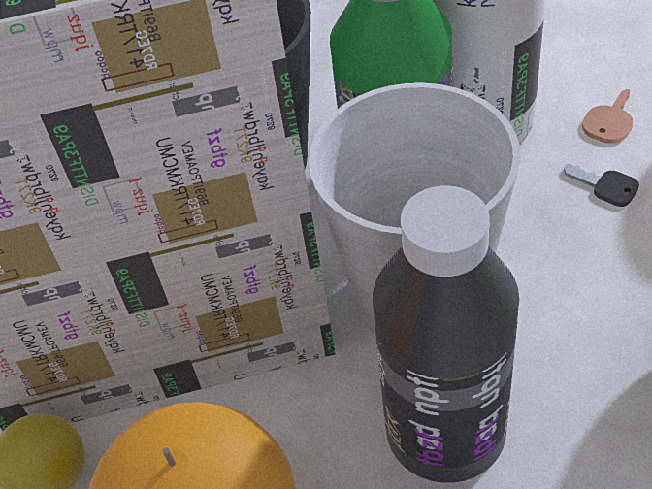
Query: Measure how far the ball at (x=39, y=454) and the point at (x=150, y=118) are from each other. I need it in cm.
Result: 16
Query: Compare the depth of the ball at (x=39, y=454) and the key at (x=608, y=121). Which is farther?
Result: key
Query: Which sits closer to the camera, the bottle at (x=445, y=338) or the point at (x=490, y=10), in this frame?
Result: bottle at (x=445, y=338)
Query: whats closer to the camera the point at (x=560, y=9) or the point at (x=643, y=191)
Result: point at (x=643, y=191)
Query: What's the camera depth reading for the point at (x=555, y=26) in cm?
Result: 61
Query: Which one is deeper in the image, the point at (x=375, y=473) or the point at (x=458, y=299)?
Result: point at (x=375, y=473)
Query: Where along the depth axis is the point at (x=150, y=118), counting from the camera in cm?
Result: 33
